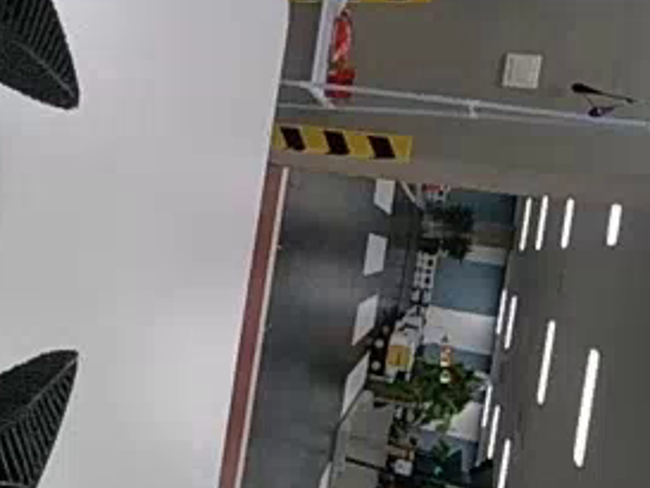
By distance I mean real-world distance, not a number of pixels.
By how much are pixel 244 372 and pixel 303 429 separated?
6.634 feet

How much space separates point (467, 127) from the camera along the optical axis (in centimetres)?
202.7

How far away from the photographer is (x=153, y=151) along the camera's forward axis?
1.142ft

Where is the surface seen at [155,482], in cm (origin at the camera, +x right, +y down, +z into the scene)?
(-14.2, 19.9, 42.3)

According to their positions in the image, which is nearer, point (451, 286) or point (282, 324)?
point (282, 324)

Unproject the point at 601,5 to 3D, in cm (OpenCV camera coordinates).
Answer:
(100.2, -87.1, 193.9)

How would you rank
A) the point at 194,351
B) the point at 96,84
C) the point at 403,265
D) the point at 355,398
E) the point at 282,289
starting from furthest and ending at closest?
the point at 403,265 > the point at 355,398 > the point at 282,289 > the point at 194,351 > the point at 96,84

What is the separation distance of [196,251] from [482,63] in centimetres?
188.2

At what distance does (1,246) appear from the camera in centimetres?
23.6

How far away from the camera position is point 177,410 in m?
0.442

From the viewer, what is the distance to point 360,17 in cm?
213.6

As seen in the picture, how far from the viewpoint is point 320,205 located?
163.33 inches

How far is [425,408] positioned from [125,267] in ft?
30.303

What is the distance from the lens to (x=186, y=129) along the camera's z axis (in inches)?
15.29

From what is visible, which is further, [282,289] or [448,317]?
[448,317]

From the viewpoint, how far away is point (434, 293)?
14.327 metres

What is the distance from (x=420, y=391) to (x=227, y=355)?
356.35 inches

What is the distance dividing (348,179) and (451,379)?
558.2 cm

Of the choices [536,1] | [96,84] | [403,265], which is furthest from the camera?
[403,265]

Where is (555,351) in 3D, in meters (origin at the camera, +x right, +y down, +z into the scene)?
(3.361, 1.569, 7.918)

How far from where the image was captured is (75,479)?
318 mm

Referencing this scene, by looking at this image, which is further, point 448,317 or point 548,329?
point 448,317

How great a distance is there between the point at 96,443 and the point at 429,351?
12606 mm
